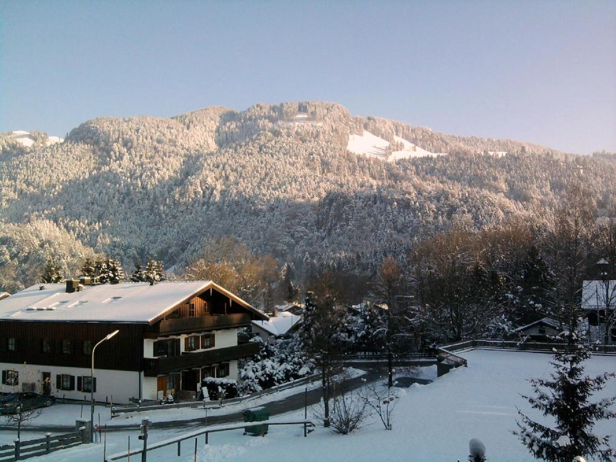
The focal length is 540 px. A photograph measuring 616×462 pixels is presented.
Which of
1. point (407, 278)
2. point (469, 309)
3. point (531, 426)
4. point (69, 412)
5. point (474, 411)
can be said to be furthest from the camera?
point (407, 278)

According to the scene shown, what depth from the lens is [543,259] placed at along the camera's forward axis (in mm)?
65750

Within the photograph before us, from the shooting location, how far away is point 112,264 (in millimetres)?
76625

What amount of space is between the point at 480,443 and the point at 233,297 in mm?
32211

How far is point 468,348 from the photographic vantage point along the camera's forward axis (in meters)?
47.2

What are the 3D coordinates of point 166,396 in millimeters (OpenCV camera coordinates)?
(-9656, 11279, 37188)

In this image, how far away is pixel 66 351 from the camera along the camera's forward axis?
38.2 metres

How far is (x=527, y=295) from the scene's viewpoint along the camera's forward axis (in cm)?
6406

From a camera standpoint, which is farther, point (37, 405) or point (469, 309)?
point (469, 309)

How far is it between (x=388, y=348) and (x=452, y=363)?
27.6 ft

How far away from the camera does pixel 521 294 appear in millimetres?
64562

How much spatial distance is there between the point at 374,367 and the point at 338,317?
1630 cm

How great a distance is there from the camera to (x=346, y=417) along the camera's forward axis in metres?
24.4

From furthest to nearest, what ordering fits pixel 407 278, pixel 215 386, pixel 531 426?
1. pixel 407 278
2. pixel 215 386
3. pixel 531 426

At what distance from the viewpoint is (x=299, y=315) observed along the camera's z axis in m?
79.9

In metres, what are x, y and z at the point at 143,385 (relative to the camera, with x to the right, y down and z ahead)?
(-10.76, 10.14, 35.66)

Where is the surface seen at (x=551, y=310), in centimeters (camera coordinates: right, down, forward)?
(2398, 785, 5359)

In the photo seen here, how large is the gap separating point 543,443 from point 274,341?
48.1 metres

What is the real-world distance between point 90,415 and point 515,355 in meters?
31.3

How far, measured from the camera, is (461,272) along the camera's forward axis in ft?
202

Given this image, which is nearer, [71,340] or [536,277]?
[71,340]

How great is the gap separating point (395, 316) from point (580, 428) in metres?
43.4

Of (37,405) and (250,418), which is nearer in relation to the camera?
(250,418)
